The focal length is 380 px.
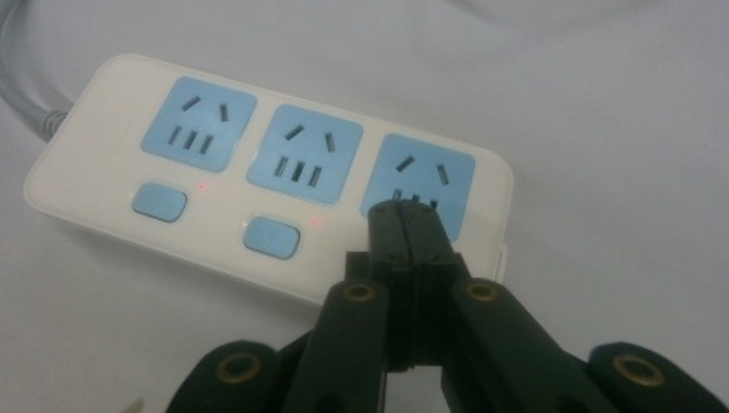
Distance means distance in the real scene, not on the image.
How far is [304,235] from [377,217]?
0.129 ft

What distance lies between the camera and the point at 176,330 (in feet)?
0.473

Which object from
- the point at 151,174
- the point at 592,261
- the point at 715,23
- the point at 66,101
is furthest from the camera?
the point at 715,23

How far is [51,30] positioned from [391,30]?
0.569 feet

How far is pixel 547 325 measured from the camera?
14.7 centimetres

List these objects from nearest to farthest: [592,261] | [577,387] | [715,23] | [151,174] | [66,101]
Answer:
[577,387], [151,174], [592,261], [66,101], [715,23]

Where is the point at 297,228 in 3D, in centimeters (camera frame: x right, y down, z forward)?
(-2.2, 0.7, 12.8)

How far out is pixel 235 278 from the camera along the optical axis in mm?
125

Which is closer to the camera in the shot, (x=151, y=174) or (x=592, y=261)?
(x=151, y=174)

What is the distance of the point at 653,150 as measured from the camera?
0.173 metres

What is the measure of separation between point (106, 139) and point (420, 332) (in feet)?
0.434

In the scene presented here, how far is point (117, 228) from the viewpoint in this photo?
128 mm

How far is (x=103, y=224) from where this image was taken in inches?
5.04

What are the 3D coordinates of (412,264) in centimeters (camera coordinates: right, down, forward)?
(1.0, 1.2, 7.8)

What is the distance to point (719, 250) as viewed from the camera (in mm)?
157

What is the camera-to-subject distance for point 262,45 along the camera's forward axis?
0.622 feet

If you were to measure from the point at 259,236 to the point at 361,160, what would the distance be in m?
0.044

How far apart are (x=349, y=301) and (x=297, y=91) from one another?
5.38 inches

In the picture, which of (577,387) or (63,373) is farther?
(63,373)

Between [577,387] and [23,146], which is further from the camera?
[23,146]

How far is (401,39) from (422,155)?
0.087 metres

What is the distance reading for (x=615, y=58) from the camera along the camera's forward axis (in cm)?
19.0

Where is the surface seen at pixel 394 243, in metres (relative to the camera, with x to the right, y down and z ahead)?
(0.007, 0.008, 0.085)
